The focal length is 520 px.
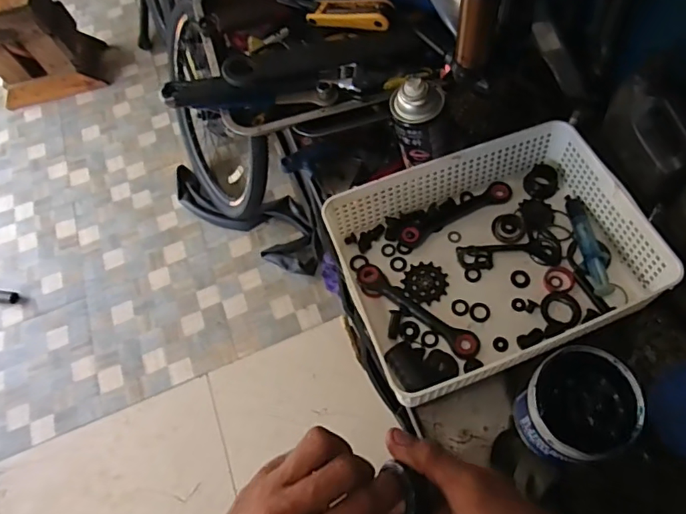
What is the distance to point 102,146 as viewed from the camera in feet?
6.635

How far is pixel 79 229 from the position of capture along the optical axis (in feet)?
6.158

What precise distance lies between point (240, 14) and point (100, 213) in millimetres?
1317

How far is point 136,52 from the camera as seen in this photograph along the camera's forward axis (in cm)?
232.0

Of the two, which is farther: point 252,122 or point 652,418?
point 252,122

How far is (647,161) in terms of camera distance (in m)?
0.524

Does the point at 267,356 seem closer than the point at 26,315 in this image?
Yes

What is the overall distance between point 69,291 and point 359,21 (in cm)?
143.4

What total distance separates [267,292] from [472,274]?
3.632ft

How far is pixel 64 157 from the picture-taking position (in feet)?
6.599

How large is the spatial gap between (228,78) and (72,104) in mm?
1813

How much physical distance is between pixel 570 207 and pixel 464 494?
1.410 ft

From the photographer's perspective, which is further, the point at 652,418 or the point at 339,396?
the point at 339,396

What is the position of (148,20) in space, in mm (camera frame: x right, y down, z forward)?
(-833, -1022, 2283)

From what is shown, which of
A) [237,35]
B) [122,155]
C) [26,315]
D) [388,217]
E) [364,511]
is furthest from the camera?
[122,155]

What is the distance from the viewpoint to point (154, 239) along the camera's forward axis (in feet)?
5.948

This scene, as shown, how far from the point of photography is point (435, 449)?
33.0 cm

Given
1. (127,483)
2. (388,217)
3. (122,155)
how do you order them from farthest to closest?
1. (122,155)
2. (127,483)
3. (388,217)

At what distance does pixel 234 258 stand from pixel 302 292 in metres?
0.270

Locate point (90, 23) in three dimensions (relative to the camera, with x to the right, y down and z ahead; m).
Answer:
(-1.173, -1.097, 2.503)

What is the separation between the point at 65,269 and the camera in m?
1.794

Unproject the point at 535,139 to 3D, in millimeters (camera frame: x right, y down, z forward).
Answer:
(244, -149, 629)

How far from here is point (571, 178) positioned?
636mm
